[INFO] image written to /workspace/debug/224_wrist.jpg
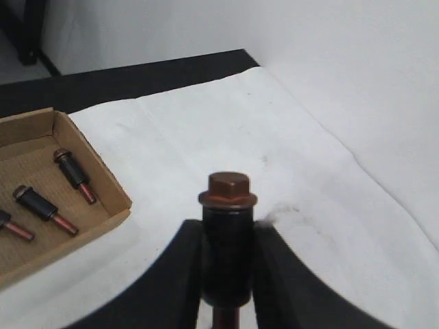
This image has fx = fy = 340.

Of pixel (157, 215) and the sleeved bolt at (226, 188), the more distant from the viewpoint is pixel (157, 215).
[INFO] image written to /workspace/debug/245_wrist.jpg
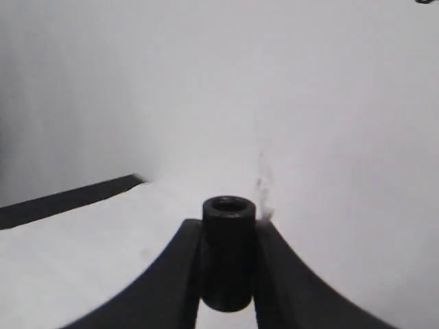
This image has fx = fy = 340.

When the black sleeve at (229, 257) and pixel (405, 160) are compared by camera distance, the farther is pixel (405, 160).
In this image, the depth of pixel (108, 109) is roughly 846 mm.
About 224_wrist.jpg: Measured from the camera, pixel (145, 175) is 448 mm away.
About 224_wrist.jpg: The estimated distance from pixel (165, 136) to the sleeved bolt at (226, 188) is 410 mm.
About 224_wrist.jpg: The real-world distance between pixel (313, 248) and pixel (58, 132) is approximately 390 mm.
